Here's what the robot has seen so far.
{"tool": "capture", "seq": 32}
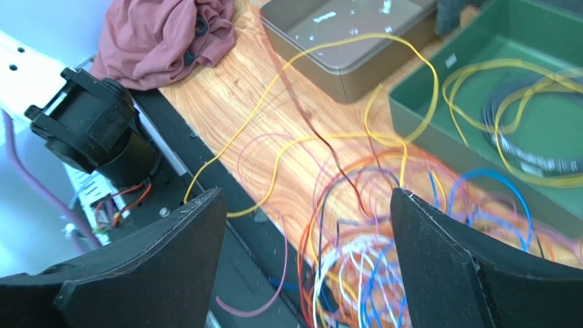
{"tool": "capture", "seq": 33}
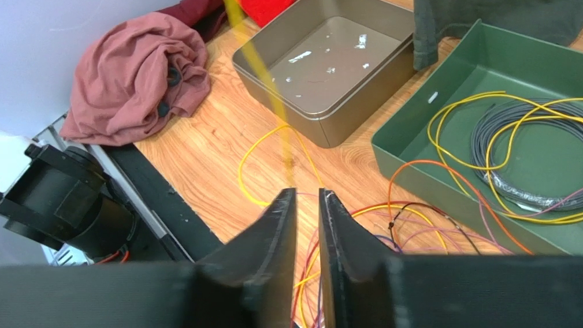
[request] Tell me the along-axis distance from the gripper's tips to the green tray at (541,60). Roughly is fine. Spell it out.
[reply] twenty-three centimetres
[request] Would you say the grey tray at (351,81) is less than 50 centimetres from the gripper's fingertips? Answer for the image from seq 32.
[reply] yes
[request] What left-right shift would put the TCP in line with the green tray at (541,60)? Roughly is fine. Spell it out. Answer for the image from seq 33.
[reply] right: twenty-three centimetres
